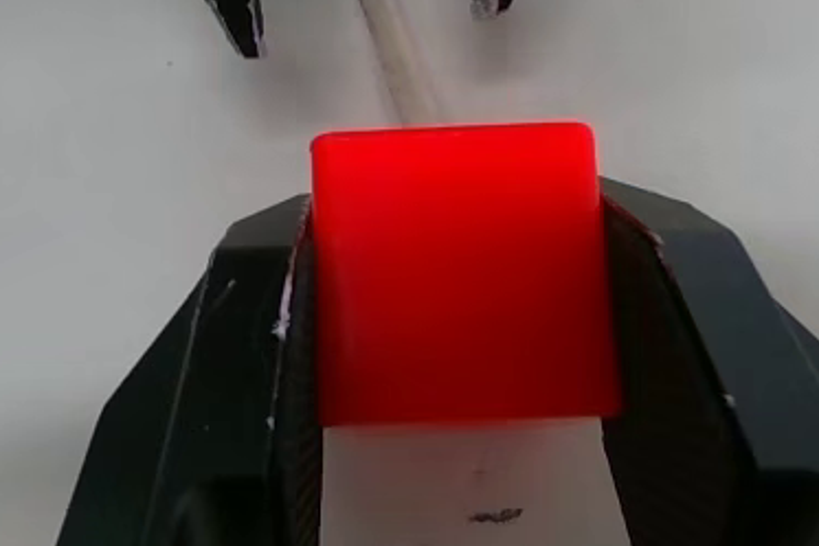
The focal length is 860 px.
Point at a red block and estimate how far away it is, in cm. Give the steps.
Pixel: (457, 235)
Edge pixels: (458, 129), (469, 422)
Size in the image = √((469 − 458)² + (422 − 129)²) = 293 px
Real size ≈ 2.8 cm
Distance = focal length × real size / size in the image = 860 × 2.8 / 293 = 8.2 cm
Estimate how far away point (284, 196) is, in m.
0.108
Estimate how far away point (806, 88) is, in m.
0.113
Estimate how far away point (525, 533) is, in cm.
9.2
